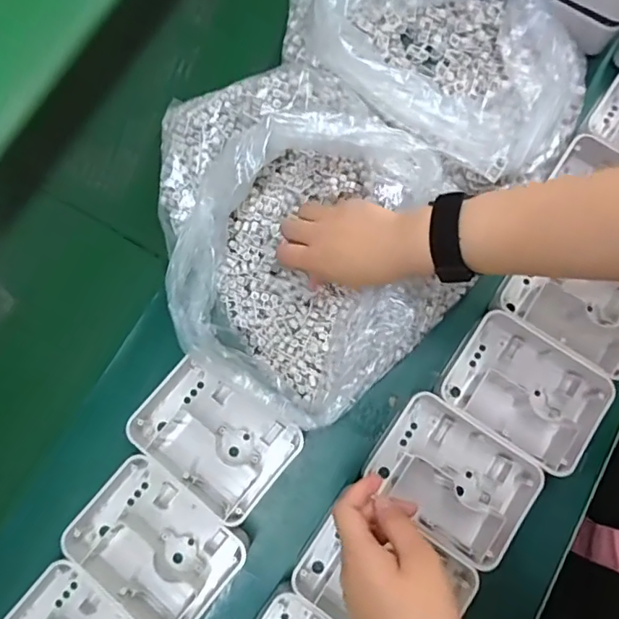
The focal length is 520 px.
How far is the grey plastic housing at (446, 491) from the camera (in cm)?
45.3
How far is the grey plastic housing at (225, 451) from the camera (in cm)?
46.3
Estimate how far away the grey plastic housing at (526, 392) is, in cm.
46.8
